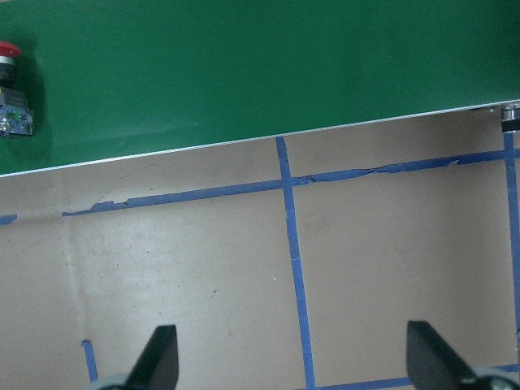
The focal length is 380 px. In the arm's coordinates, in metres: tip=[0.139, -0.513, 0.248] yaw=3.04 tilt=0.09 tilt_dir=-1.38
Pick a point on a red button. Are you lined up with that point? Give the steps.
Red button: at (8, 49)
Going straight down, the gripper lands at: (279, 241)
Gap right in the image ≈ -0.232 m
Gap up in the image ≈ 0.185 m
Image right, in the arm's axes = (cos(yaw), sin(yaw)) = (cos(3.04), sin(3.04)) = (-0.995, 0.101)
Image up, in the arm's axes = (-sin(yaw), cos(yaw)) = (-0.101, -0.995)
Move = gap right · image right + gap up · image up = -0.232 · (-0.995, 0.101) + 0.185 · (-0.101, -0.995) = (0.212, -0.208) m
New position = tip + move = (0.139, -0.513) + (0.212, -0.208) = (0.351, -0.721) m
Distance to move = √(0.212² + (-0.208)²) = 0.297 m
Lined up (within 0.02 m)? 0.297 ≥ 0.02, so no
